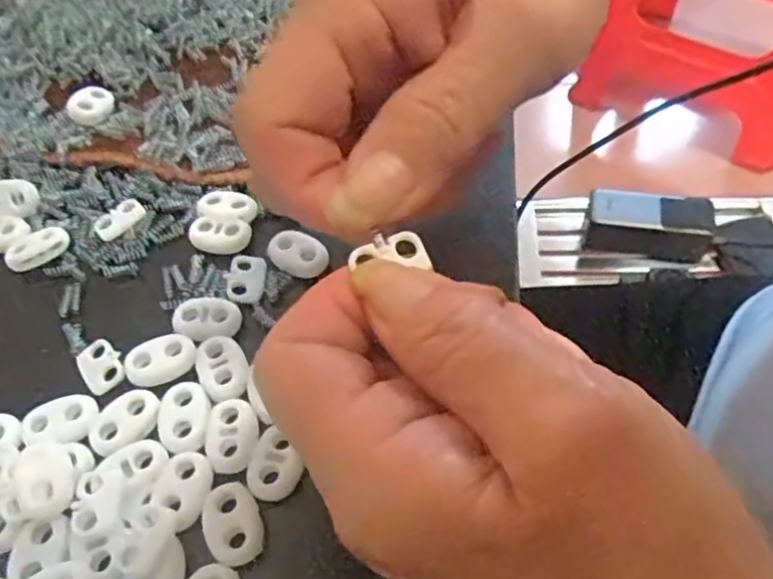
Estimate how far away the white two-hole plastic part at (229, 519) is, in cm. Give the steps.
Opposite edges: (233, 482), (233, 568)
Real size: about 2.3 cm
Size in the image = 568 - 482 = 86 px
Focal length: about 690 px
Depth = focal length * real size / size in the image = 690 * 2.3 / 86 = 18.5 cm
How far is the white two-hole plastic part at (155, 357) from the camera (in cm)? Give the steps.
Opposite edges: (124, 372), (195, 348)
Real size: about 2.4 cm
Size in the image = sqrt((195 - 124)^2 + (372 - 348)^2) = 75 px
Depth = focal length * real size / size in the image = 690 * 2.4 / 75 = 22.1 cm
